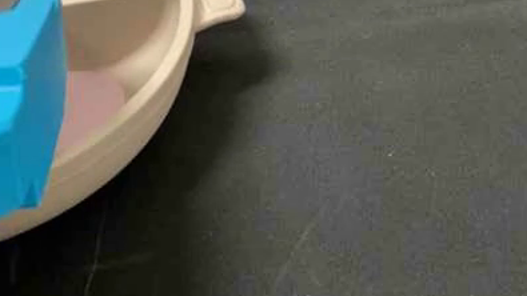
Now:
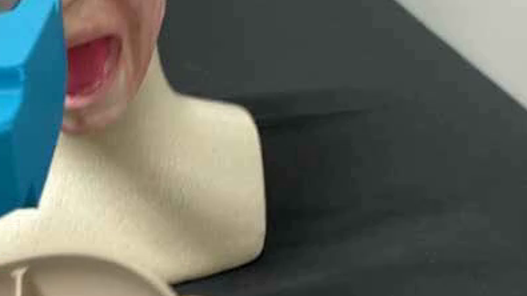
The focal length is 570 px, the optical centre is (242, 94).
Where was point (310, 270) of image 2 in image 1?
out of view
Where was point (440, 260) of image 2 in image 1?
out of view
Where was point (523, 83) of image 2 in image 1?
out of view
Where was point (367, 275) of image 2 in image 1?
out of view
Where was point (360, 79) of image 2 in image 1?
out of view
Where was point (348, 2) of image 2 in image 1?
out of view
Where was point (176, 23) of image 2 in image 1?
out of view
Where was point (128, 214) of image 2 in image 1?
out of view
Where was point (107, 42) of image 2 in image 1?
out of view
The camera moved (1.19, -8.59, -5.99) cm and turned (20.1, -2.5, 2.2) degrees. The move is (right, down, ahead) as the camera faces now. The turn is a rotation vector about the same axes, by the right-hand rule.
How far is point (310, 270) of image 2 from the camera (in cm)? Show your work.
In image 1: out of view, so can't triangulate
Depth ≈ 37.3 cm
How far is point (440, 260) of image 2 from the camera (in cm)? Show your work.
In image 1: out of view, so can't triangulate
Depth ≈ 37.1 cm
